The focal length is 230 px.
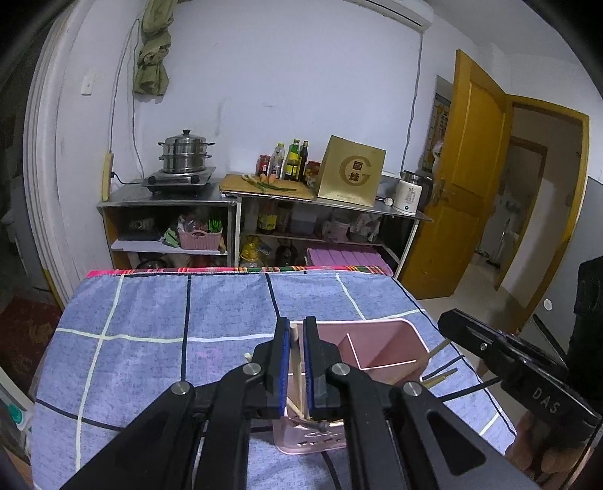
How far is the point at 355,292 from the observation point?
0.503 m

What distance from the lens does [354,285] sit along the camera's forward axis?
1.709 ft

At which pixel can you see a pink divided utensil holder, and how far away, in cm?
(380, 339), 24.8 cm

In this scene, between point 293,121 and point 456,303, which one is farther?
point 456,303

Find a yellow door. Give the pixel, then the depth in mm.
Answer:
[467, 181], 1217 mm

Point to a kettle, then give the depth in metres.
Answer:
(409, 192), 1.121 metres

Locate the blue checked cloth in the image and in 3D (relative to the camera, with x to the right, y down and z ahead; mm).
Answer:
(158,325), at (-235, 102, 326)

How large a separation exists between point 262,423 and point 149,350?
0.653 ft

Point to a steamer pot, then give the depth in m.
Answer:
[184, 155], 0.939 m

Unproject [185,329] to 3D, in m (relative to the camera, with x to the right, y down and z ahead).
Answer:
(-0.184, 0.107, 0.335)

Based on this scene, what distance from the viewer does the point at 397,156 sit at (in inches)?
56.86

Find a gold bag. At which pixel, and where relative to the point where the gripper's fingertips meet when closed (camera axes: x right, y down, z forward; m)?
(352,171), offset (0.255, -0.472, 0.885)

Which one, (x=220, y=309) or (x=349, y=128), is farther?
(x=349, y=128)

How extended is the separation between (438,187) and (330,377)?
4.939 ft

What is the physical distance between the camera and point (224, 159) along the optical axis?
1282 mm

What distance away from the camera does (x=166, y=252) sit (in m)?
1.028

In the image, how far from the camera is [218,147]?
1.233 metres

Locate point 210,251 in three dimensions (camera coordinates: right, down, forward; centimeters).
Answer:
(-43.6, -6.2, 108.7)

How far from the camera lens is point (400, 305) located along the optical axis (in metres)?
0.484

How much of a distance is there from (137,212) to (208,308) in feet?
3.299

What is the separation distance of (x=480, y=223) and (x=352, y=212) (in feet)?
3.764

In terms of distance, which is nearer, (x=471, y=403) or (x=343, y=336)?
(x=343, y=336)

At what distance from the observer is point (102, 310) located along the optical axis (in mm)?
307
